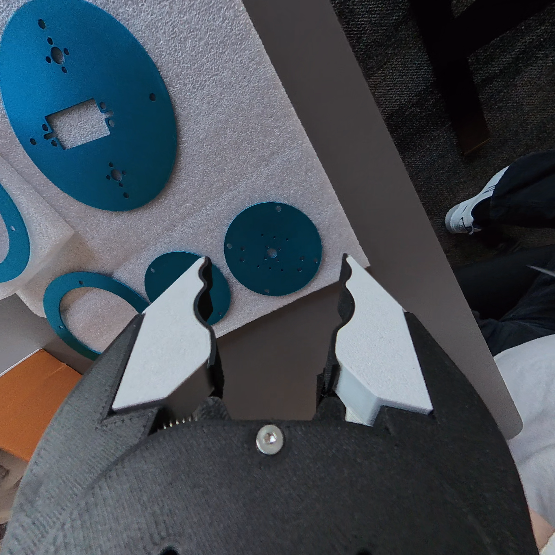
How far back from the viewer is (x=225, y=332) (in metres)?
0.229

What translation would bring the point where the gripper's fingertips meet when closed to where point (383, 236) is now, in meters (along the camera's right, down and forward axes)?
(0.082, -0.018, 0.027)

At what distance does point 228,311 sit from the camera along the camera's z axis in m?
0.220

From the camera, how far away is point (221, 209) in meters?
0.179

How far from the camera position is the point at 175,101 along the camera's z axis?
5.97 inches

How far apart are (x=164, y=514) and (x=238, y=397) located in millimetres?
260

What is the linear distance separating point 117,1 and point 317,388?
0.334m

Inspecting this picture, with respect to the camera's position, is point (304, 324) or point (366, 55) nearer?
point (304, 324)

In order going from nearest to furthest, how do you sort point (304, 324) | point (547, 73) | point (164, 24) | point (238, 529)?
point (238, 529) → point (164, 24) → point (304, 324) → point (547, 73)

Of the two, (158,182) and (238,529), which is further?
(158,182)

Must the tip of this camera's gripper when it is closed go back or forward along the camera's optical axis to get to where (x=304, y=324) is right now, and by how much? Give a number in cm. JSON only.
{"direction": "forward", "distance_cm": 7.0}

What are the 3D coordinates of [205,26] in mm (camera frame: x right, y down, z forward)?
(-42, -145, 134)

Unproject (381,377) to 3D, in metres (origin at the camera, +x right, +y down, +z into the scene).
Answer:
(0.030, 0.029, 0.067)

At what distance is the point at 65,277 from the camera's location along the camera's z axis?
21.7 centimetres

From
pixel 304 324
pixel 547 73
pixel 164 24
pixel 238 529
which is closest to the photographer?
pixel 238 529

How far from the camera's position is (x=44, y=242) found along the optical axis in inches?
7.48

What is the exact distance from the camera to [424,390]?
0.207ft

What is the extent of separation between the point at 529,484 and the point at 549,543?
0.283ft

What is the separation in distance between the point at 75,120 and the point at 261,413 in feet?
1.073

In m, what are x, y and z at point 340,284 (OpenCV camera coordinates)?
(0.055, 0.006, 0.201)

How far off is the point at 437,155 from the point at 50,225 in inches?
37.73

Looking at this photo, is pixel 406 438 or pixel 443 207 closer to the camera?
pixel 406 438

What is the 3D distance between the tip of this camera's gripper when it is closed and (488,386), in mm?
262

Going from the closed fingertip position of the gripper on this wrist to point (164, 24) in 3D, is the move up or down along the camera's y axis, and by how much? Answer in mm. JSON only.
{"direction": "up", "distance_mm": 133}

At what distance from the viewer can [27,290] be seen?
0.231 metres

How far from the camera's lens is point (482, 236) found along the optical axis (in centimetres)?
82.5

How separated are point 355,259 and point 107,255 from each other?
8.42 inches
